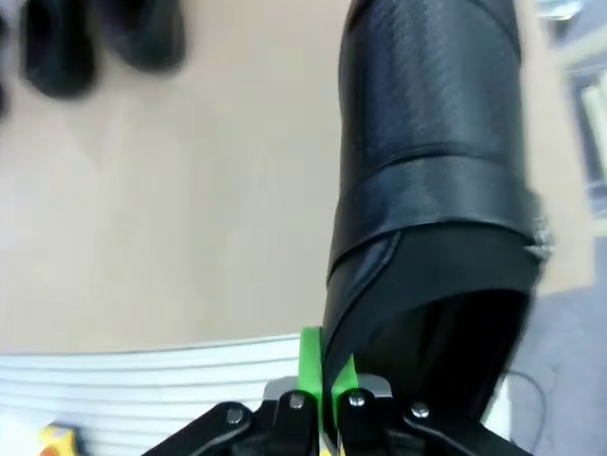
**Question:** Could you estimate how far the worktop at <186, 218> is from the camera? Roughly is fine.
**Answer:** 423mm.

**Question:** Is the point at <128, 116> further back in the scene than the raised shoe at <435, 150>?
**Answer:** yes

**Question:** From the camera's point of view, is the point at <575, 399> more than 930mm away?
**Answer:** yes

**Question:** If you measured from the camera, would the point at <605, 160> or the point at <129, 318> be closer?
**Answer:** The point at <129, 318> is in front.

